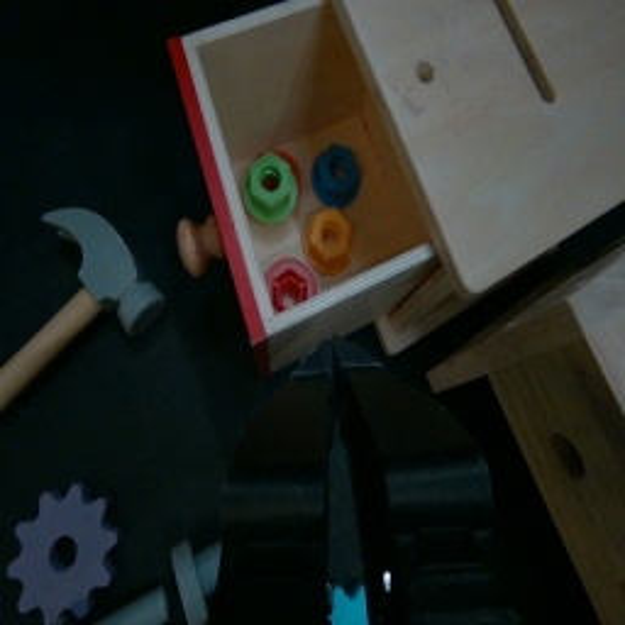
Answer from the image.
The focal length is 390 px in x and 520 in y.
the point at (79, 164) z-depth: 24.8cm.
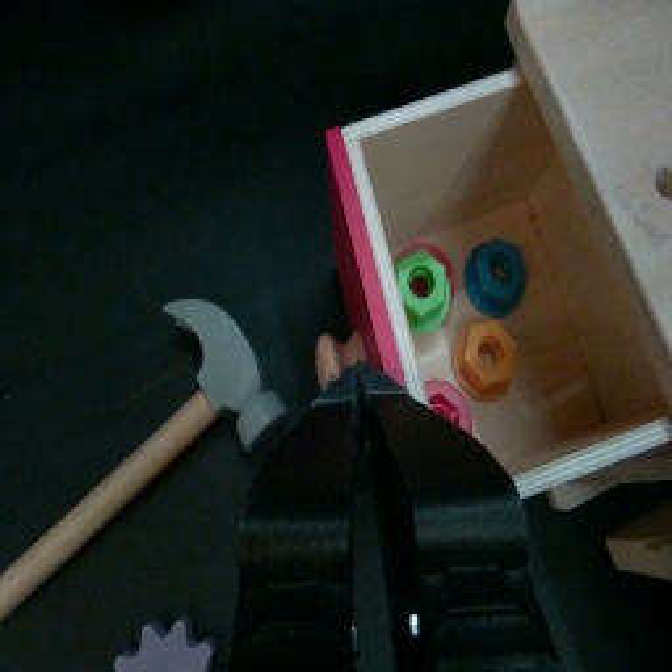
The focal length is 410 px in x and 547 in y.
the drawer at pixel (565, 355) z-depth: 21.8cm.
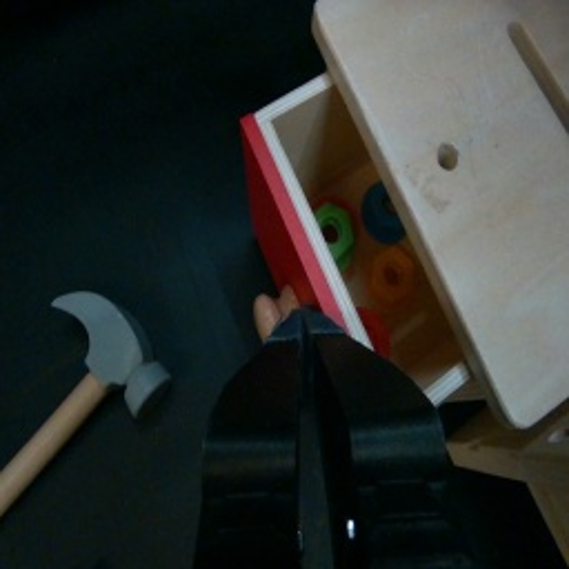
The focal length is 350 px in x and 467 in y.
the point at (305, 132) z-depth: 16.6cm.
